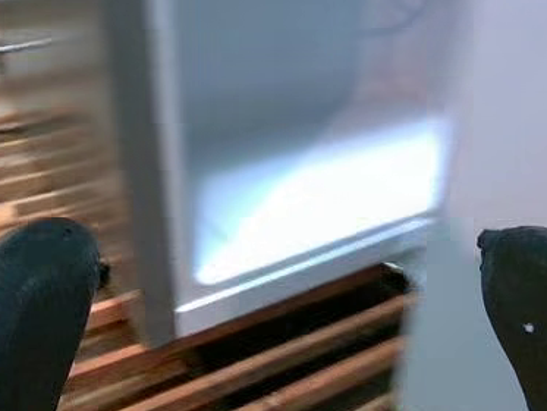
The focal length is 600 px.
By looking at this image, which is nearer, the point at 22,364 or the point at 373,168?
the point at 22,364

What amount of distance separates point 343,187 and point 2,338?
1.310 ft

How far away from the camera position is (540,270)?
3.36 inches

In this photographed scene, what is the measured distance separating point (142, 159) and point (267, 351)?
0.534ft

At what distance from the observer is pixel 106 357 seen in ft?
1.201

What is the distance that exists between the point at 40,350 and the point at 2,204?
459 millimetres

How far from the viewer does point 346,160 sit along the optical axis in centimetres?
48.8

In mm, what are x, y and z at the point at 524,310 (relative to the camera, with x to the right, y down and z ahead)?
(37, 16, 91)

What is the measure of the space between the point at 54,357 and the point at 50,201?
1.484 feet

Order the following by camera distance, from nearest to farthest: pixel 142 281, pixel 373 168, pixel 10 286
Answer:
pixel 10 286 → pixel 142 281 → pixel 373 168

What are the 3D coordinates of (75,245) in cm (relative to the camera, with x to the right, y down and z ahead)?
(-3.0, 0.6, 8.8)

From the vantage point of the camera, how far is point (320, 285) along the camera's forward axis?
0.413m

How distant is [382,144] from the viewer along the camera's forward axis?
51.6 cm

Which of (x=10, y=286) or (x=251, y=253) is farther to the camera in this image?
(x=251, y=253)

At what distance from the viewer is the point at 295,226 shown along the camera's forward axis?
0.408 meters

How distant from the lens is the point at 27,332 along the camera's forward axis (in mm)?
71

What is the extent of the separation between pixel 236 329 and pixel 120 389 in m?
0.092

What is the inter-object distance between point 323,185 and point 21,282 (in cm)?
38.8

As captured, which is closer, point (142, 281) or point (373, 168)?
point (142, 281)

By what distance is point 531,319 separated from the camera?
0.089 metres

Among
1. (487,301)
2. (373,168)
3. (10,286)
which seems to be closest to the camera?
(10,286)

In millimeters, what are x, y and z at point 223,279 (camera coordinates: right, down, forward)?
(-32, 46, 371)

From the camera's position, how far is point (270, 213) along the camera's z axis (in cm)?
41.6
